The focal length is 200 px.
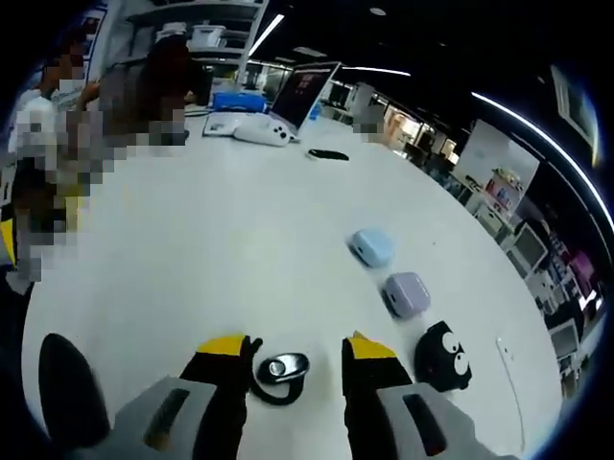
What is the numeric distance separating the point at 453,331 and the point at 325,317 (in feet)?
0.55

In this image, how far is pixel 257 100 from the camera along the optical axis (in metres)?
0.80

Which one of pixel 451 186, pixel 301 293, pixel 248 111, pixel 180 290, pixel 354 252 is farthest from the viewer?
pixel 451 186

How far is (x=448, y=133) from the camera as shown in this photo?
3.75m

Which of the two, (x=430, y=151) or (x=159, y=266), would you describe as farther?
(x=430, y=151)

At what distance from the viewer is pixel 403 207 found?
1.241ft

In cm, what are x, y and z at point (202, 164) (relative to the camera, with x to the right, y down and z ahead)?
(-16.3, -13.1, 29.4)

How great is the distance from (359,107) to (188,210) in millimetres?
5954

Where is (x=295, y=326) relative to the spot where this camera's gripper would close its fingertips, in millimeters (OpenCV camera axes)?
(-14, 9, 18)

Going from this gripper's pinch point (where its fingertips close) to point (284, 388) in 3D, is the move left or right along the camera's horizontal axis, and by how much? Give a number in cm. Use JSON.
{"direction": "left", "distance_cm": 2.1}

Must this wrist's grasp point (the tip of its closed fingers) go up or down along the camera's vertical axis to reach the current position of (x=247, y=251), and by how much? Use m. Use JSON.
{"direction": "up", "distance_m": 0.047}

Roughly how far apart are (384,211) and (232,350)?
0.33 meters

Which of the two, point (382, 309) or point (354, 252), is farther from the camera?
point (354, 252)

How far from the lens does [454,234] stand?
37.8 cm

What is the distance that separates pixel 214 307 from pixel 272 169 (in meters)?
0.27

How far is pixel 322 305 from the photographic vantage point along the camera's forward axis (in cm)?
16.6

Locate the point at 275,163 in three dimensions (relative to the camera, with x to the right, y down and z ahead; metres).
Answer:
(-0.045, -0.149, 0.359)

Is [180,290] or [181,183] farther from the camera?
[181,183]

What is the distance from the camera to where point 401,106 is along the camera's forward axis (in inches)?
160.11

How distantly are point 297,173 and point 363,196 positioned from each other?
12.5 cm

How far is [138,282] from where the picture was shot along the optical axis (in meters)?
0.13

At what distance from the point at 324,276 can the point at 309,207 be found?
11.5cm

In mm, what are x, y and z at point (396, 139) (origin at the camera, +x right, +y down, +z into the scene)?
(2585, -2754, 4459)

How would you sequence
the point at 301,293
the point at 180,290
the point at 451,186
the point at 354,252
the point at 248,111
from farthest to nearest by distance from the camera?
the point at 451,186 > the point at 248,111 > the point at 354,252 > the point at 301,293 > the point at 180,290

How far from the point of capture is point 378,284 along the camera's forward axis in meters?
0.20

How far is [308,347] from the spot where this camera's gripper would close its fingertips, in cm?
2.4

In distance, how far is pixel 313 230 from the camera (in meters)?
0.24
